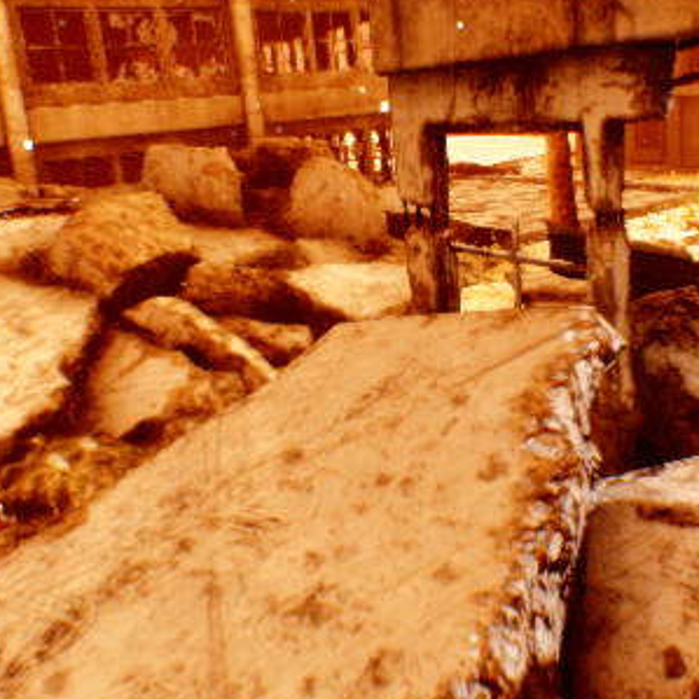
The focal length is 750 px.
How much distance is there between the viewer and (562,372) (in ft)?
10.2

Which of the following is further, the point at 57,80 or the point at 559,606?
the point at 57,80

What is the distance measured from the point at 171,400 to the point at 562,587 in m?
6.60

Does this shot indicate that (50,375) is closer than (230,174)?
Yes

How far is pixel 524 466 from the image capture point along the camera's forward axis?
274 cm

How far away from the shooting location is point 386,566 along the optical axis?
8.55 feet

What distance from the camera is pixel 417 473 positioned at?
116 inches

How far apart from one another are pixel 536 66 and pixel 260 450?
2.46 meters

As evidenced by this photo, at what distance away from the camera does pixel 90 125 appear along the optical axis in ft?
51.2

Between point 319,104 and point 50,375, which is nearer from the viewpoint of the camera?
point 50,375

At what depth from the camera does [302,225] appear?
13001 millimetres

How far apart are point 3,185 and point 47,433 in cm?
735

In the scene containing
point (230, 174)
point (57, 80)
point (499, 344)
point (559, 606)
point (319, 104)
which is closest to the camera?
point (559, 606)

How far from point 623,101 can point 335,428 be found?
6.83 ft

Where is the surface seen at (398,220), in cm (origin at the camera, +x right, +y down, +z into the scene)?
(100, -255, 1428)

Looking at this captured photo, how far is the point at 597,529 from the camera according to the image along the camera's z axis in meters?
3.14

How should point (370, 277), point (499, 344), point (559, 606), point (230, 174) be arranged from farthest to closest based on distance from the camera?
1. point (230, 174)
2. point (370, 277)
3. point (499, 344)
4. point (559, 606)

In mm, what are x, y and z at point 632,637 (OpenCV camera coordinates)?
(1083, 1070, 2882)

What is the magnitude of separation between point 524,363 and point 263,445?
1232mm

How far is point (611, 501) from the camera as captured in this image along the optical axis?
10.5 feet

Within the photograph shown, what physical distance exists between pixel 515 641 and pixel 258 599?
0.91 m

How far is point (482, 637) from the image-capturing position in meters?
2.25

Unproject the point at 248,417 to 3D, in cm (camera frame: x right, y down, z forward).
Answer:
(-47, 30, 375)
